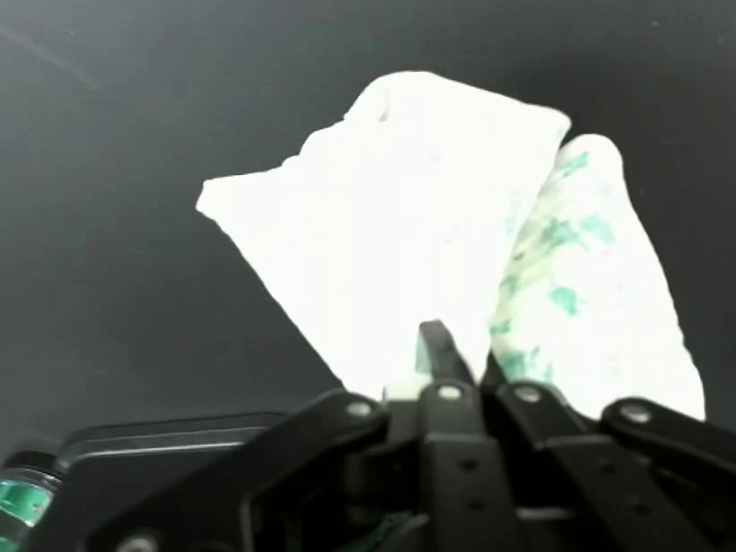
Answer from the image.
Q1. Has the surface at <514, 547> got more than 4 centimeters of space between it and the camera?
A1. Yes.

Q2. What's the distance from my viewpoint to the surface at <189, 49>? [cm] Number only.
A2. 33.6

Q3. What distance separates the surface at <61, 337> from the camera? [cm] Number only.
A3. 46.1

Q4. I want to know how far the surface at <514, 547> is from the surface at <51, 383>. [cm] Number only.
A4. 48.9

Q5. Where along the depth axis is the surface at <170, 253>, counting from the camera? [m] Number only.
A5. 0.407

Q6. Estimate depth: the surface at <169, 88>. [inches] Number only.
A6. 13.7

